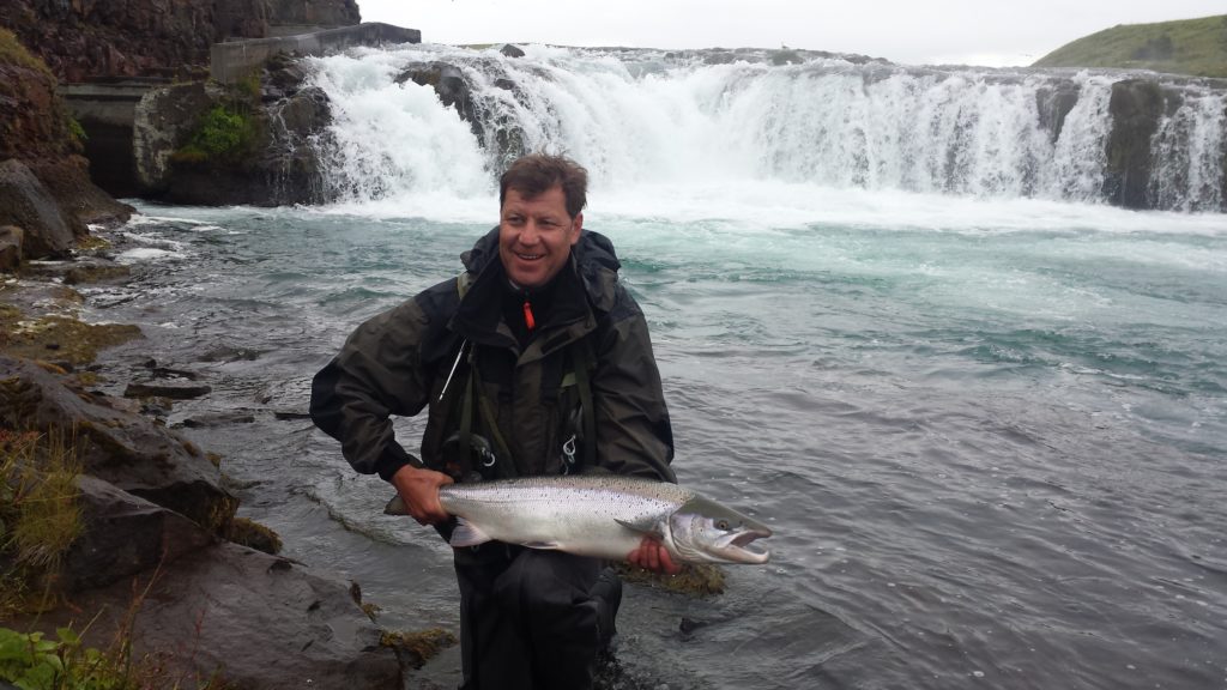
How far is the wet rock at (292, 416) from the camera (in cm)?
735.2
